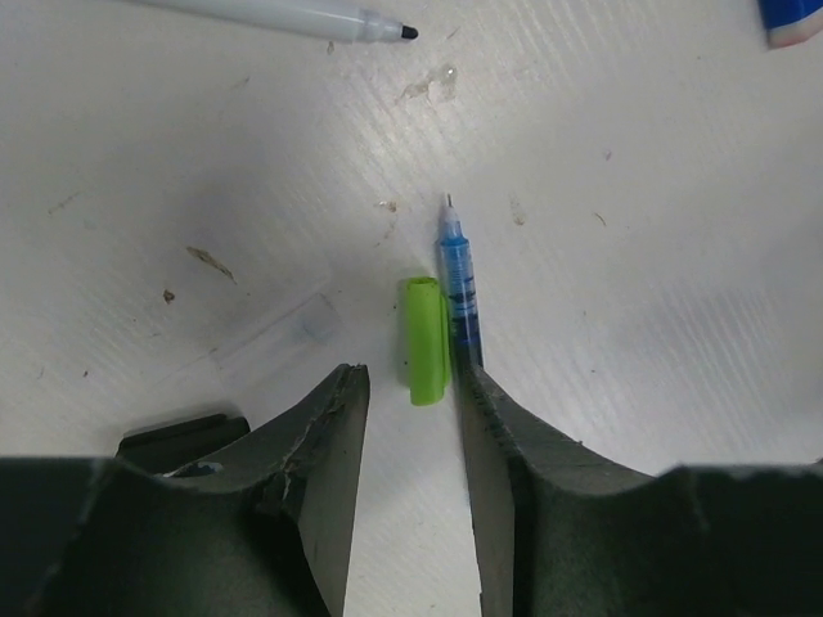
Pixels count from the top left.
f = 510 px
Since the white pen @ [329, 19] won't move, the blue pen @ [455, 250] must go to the left in the image to meet it.
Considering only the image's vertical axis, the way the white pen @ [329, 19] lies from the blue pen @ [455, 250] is up.
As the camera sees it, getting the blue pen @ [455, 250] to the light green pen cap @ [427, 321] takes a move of 0.9 cm left, 2.2 cm down and 0.5 cm forward.
